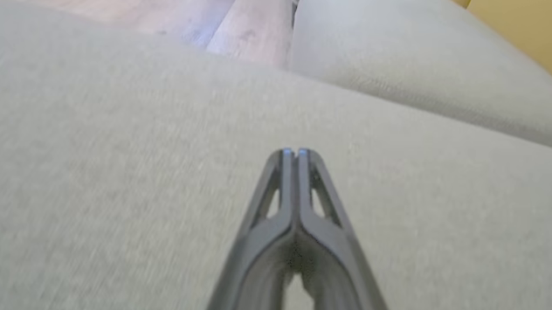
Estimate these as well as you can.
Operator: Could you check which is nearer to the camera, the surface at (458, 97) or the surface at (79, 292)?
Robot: the surface at (79, 292)
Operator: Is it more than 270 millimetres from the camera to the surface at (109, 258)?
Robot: nope
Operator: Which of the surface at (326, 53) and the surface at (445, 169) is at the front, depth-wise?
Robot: the surface at (445, 169)
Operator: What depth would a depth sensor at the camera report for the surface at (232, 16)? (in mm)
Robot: 1712 millimetres
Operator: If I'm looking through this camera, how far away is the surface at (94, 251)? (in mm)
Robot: 189 millimetres
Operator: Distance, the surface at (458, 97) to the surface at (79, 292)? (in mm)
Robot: 604 millimetres
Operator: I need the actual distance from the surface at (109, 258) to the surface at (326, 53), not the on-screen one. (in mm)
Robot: 603 millimetres
